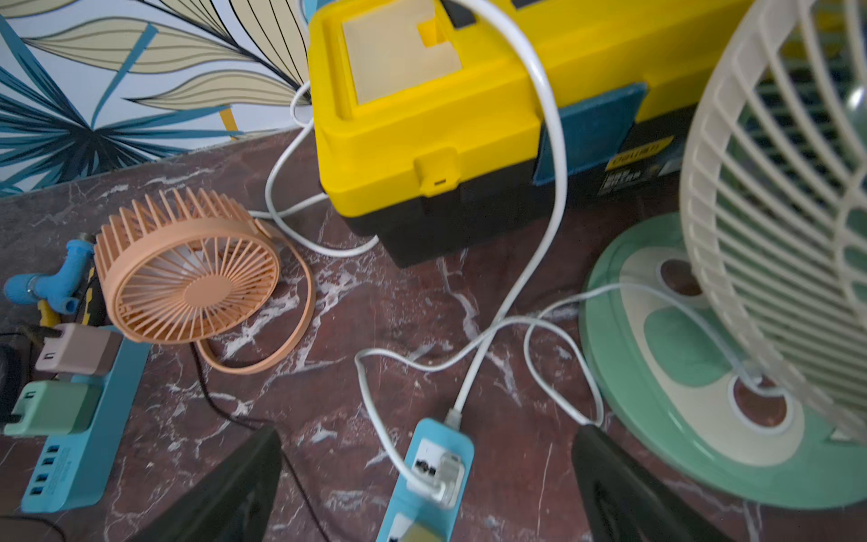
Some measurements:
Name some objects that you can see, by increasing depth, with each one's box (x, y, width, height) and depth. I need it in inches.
- yellow black toolbox: [309, 0, 441, 266]; 7.5 in
- blue power strip: [376, 419, 98, 123]; 9.5 in
- orange desk fan: [94, 188, 221, 186]; 9.7 in
- blue power strip: [21, 338, 130, 175]; 11.0 in

